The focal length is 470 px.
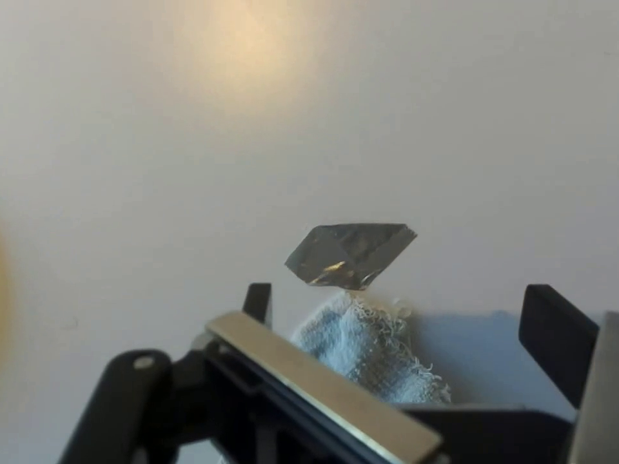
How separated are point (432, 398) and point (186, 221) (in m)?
0.180

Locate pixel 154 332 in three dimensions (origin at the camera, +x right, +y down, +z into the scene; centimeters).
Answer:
(-9.5, 6.1, 28.8)

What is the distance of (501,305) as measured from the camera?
0.271m

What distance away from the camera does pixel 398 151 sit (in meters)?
0.262

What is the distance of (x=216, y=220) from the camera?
0.903ft

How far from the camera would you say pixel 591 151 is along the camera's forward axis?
255mm

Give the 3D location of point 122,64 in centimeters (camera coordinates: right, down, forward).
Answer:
(-10.4, -9.3, 26.5)

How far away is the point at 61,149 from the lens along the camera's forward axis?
0.275 meters

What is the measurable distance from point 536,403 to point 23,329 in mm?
314

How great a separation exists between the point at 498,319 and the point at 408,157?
0.351 ft

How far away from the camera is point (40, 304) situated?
29.1 cm

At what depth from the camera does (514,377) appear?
0.277 meters

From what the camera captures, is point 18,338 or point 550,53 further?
point 18,338

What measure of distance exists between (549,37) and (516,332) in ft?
0.532

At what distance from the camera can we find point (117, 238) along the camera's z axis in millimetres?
281

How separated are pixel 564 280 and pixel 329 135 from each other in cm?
15.5

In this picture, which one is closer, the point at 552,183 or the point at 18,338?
the point at 552,183

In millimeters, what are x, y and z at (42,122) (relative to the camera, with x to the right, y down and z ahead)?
(-154, -63, 274)

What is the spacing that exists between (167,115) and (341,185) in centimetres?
10.6

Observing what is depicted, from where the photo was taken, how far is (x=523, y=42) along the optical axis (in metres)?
0.249
